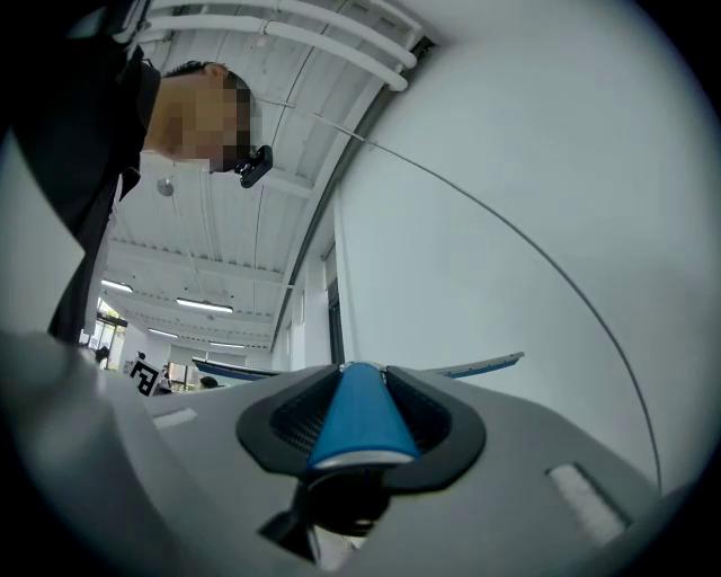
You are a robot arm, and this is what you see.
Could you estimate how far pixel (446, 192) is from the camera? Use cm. Depth: 43.1cm.
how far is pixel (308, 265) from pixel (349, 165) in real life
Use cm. approx 113.6cm
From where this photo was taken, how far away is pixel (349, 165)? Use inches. I'd say 53.3in.
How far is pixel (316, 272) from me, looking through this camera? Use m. I'd estimate 1.887m.
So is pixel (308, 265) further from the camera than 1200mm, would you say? yes
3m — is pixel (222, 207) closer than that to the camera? yes
